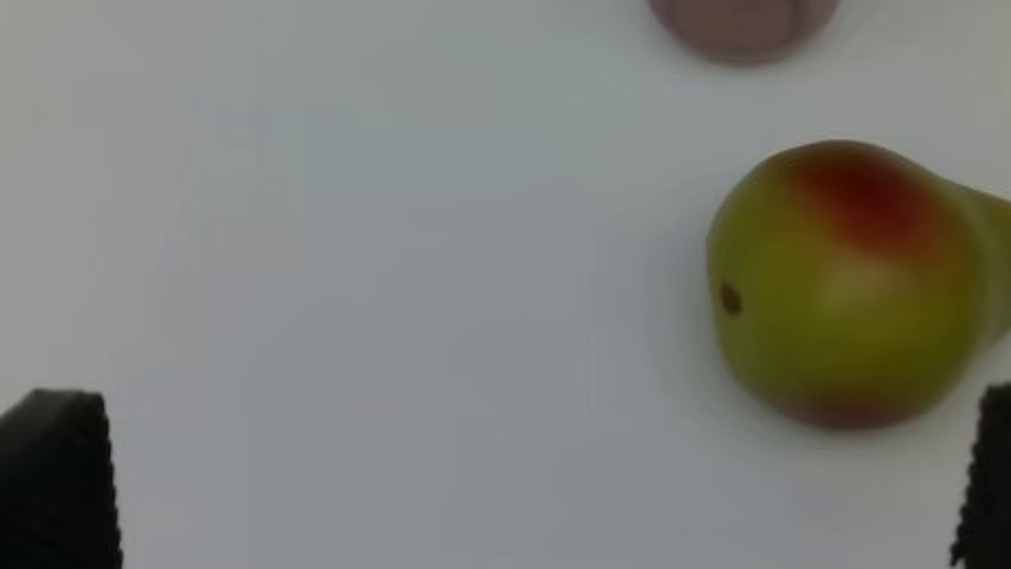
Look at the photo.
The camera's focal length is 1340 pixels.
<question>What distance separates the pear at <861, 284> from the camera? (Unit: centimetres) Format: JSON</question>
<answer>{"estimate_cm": 27.6}</answer>
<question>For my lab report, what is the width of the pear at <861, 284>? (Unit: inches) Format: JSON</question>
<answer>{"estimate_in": 2.4}</answer>
